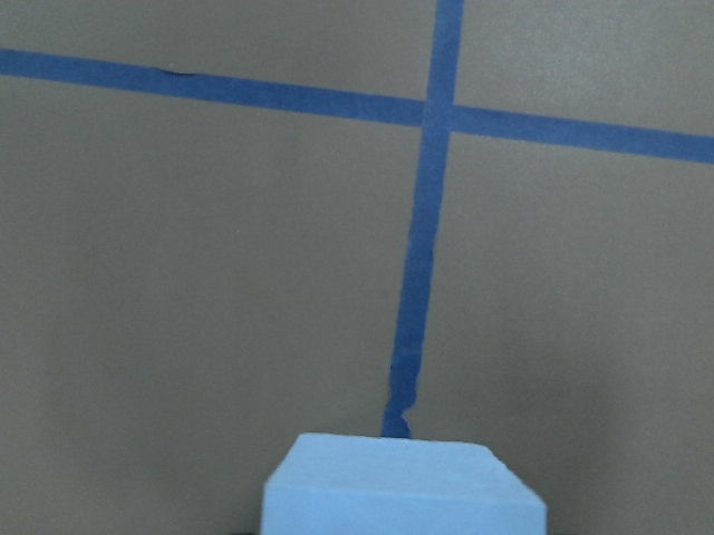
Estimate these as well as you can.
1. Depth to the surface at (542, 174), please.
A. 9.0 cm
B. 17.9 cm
B.
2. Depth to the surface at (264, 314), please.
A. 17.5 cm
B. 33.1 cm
A.
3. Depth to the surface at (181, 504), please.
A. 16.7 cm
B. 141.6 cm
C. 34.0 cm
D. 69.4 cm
A.
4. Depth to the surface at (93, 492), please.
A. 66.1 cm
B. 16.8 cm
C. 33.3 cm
B.
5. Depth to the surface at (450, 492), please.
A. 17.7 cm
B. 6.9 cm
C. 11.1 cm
C.
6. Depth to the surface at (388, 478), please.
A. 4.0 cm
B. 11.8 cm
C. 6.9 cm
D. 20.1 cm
B.
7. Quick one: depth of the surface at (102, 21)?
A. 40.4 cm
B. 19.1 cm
B.
